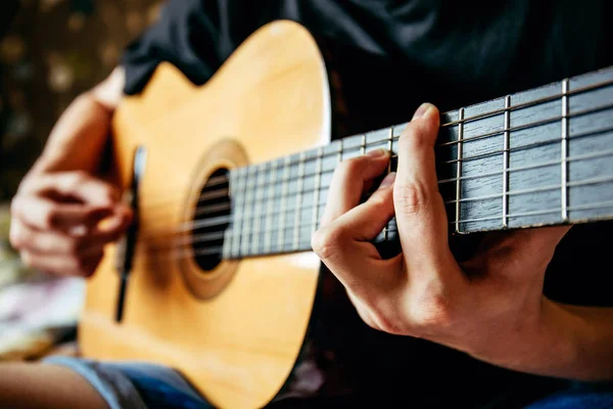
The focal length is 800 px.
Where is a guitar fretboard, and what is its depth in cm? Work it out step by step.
Position in the image: (471, 160)
Opposite edges: (232, 212), (612, 138)
Size in pixels = √((612 - 232)² + (212 - 138)²) = 387 px
Physical size ≈ 17.1 cm
Depth = focal length × physical size / size in pixels = 800 × 17.1 / 387 = 35.3 cm
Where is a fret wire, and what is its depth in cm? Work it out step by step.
Position in the image: (564, 150)
Opposite edges: (564, 221), (565, 79)
Size in pixels = √((565 - 564)² + (221 - 79)²) = 142 px
Physical size ≈ 5.9 cm
Depth = focal length × physical size / size in pixels = 800 × 5.9 / 142 = 33.2 cm
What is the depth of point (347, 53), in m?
0.488
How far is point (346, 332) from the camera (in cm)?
47.4
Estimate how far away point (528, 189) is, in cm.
34.1
